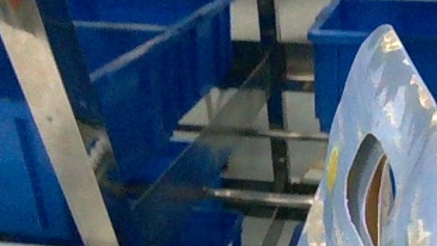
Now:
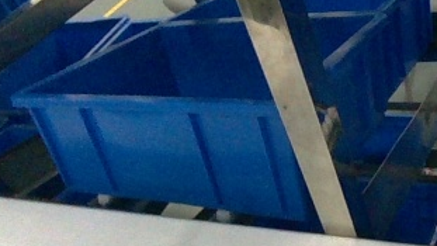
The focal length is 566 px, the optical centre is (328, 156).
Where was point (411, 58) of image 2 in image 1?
[206, 81]
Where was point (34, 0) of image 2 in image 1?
out of view
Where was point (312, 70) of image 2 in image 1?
[71, 69]
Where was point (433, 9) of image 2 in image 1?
[234, 37]
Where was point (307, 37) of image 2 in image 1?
[67, 33]
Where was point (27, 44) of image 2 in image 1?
out of view
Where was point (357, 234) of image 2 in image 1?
out of view
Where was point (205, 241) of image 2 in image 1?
out of view
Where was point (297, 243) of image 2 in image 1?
out of view
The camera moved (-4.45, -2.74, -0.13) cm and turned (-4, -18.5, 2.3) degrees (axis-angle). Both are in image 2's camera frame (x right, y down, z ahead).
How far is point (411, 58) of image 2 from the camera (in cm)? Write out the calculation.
Same point in image 1: (206, 81)
Lens distortion: small
Corrected for the turn = (206, 81) rotated by (4, 18.5, -2.3) degrees = (387, 43)
Shift in x = 387 - 411 = -24 px
Pixels from centre = 387 - 328 = 59 px
Depth = (focal length * move right - pixels from centre * move ahead) / shift = (566 * (-4.45) - 59 * (-0.13)) / (-24) = (-2518.7 - (-7.67)) / (-24) = -2511.03 / (-24) = 104.6 cm
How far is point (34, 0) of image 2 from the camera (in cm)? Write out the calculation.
Same point in image 1: out of view, so can't triangulate
Depth by eye ≈ 101.7 cm
